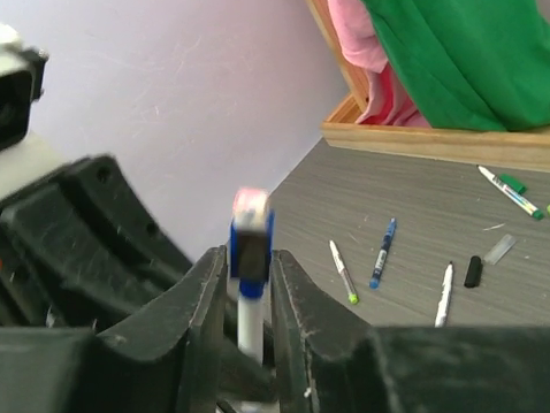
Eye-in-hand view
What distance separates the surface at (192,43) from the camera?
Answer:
31.0 inches
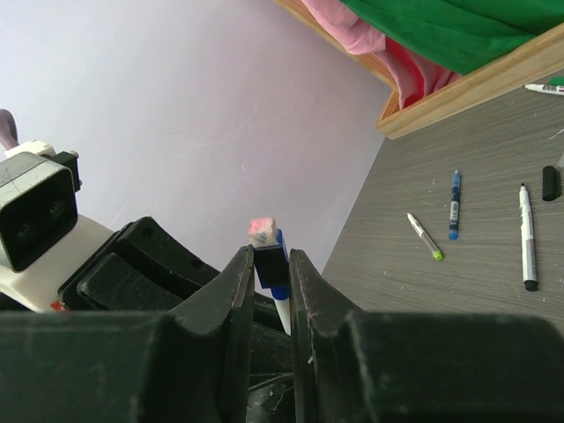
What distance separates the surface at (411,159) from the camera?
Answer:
24.1 inches
